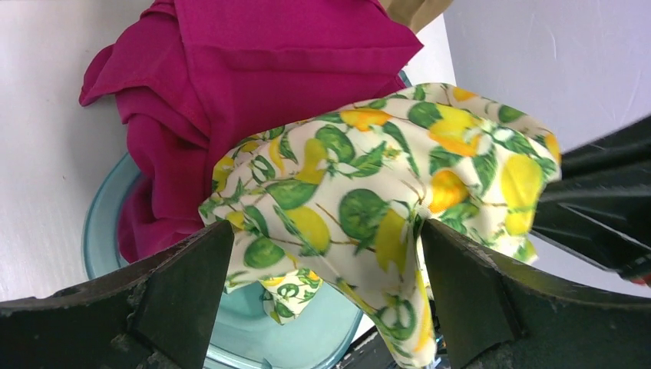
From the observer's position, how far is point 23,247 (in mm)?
230

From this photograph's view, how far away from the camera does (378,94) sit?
323 millimetres

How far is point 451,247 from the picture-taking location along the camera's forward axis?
113 mm

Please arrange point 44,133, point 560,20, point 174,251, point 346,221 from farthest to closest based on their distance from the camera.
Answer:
point 560,20 → point 44,133 → point 346,221 → point 174,251

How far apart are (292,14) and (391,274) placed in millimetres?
224

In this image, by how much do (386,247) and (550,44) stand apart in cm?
69.6

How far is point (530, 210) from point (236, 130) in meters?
0.194

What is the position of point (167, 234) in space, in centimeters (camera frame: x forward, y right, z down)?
(21.8, -10.7, 3.2)

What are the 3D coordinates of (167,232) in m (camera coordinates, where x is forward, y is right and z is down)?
(0.217, -0.107, 0.031)

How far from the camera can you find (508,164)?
0.140 meters

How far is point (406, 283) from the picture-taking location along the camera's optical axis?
127 millimetres

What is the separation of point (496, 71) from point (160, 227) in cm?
71.8

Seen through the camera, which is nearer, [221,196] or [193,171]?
[221,196]

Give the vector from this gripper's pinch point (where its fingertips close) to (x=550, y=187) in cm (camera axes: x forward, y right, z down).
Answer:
(1.1, 10.9, -1.8)

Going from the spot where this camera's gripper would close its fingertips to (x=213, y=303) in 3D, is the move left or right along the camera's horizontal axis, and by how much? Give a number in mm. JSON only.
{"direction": "left", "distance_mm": 42}

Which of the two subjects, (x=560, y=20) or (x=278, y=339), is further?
(x=560, y=20)

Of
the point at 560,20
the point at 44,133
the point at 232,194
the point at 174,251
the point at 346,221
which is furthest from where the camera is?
the point at 560,20

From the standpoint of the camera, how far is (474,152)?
0.139m

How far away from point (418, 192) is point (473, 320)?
0.164 feet

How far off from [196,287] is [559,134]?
2.419ft

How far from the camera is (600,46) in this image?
0.571 metres

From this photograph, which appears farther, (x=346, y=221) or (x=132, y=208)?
(x=132, y=208)

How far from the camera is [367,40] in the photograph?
0.974ft

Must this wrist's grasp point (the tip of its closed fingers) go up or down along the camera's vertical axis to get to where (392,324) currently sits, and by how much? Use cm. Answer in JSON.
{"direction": "down", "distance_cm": 3.6}

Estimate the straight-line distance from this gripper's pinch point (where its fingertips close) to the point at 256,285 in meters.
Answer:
0.228

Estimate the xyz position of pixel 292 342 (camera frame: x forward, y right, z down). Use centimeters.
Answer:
(28.6, -3.3, 13.5)

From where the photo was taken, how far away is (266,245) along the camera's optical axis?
0.519 feet
